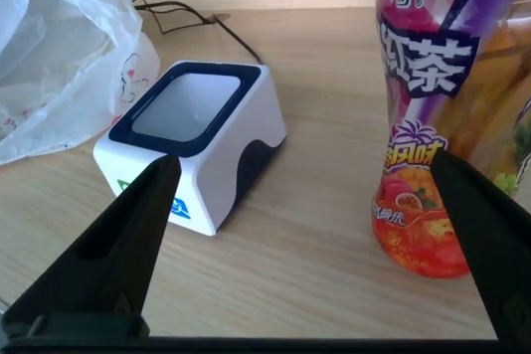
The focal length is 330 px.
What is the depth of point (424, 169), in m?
0.13
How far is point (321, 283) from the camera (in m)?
0.18
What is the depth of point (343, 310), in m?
0.16
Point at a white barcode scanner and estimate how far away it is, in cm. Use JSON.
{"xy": [216, 136], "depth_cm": 19.3}
